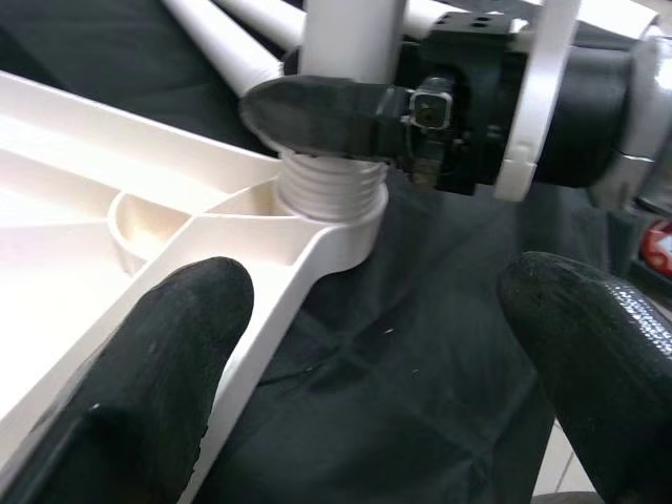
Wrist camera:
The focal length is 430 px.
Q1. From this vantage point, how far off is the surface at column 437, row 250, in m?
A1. 0.237 m

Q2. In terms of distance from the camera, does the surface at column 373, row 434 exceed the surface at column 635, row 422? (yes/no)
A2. yes

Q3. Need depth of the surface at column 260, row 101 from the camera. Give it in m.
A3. 0.146 m

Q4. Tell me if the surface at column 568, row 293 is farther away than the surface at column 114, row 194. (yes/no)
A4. no

